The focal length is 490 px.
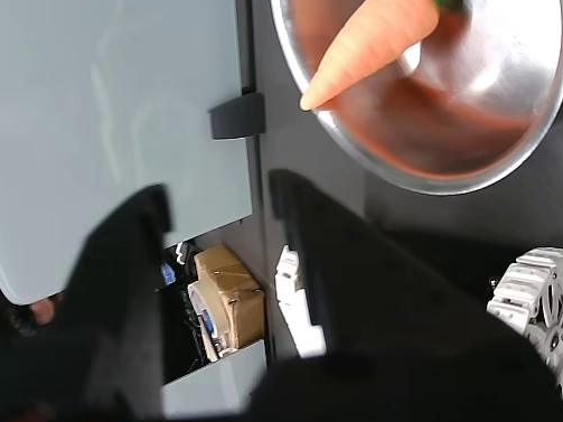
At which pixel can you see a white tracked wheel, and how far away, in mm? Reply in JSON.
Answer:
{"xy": [547, 311], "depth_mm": 258}

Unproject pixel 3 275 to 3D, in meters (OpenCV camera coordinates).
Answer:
(-0.336, 0.075, 0.498)

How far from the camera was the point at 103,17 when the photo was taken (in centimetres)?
45.0

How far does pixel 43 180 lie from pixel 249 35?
0.956ft

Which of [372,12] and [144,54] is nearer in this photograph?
[372,12]

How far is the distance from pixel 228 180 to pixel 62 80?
260 mm

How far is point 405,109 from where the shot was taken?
32.5 cm

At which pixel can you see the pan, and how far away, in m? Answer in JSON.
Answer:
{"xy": [508, 122], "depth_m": 0.286}

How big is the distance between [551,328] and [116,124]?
1.538 ft

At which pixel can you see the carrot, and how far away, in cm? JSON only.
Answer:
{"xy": [378, 36], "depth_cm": 28.1}

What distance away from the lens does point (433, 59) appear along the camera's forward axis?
0.325m

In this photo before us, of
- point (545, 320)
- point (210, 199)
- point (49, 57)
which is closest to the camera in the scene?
point (545, 320)

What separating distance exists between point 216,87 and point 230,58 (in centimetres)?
3.9

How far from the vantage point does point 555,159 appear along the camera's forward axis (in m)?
0.279

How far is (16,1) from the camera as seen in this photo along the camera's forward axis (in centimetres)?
38.9

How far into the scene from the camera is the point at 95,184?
20.75 inches

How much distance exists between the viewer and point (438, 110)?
322 millimetres

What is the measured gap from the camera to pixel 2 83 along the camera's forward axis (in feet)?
1.378

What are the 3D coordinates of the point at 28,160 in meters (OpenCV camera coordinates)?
(-0.280, -0.058, 0.470)

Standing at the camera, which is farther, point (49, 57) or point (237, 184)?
point (237, 184)
